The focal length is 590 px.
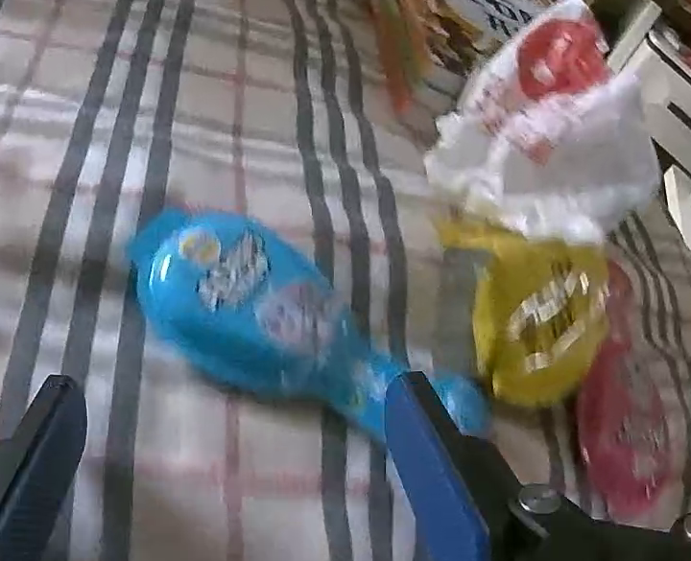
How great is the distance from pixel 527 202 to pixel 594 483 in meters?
0.098

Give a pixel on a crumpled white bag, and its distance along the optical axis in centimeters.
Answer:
(544, 133), 17.3 centimeters

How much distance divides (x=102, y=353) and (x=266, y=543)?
0.210ft

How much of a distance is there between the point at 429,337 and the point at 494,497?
0.114m

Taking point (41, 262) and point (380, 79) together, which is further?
point (380, 79)

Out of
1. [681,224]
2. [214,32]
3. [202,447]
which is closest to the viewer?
[202,447]

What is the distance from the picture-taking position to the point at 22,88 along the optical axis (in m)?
0.186

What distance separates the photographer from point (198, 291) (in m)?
0.152

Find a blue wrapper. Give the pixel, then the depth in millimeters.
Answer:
(256, 315), 155 millimeters

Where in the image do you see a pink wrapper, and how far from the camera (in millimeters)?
(626, 431), 190 millimeters

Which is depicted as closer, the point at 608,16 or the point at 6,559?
the point at 6,559

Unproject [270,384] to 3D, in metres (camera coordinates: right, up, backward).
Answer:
(-0.019, -0.027, -0.156)

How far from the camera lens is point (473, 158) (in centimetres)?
18.6

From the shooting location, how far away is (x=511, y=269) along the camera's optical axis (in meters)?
0.159

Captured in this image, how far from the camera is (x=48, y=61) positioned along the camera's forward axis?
0.199 meters

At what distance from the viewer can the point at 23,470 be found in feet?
0.256

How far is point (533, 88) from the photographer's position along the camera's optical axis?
181 mm

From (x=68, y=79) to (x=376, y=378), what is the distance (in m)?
0.153

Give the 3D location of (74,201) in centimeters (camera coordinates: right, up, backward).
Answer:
(-8.1, 2.3, -16.8)

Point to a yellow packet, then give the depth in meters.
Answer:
(544,320), 0.166 meters

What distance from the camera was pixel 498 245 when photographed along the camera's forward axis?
16.3cm
